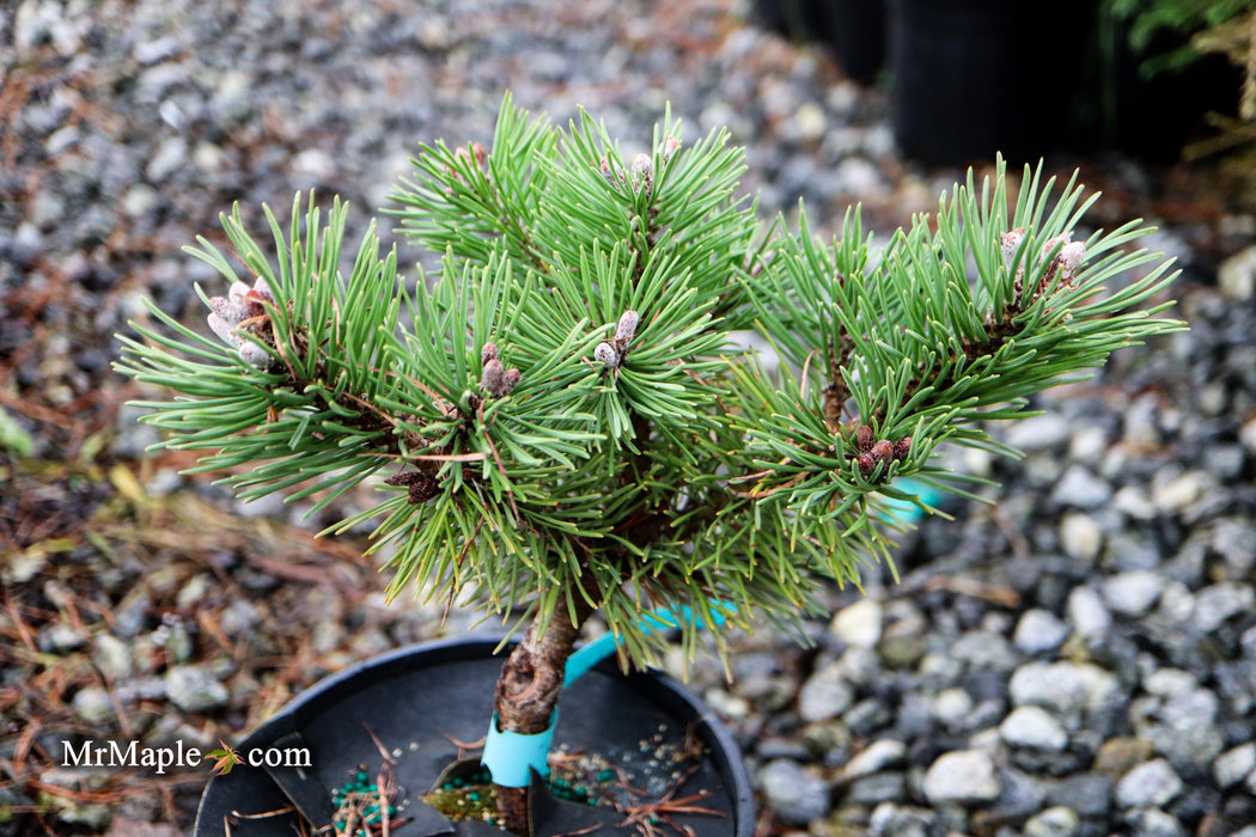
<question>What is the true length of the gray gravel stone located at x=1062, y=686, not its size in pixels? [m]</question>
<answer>0.038</answer>
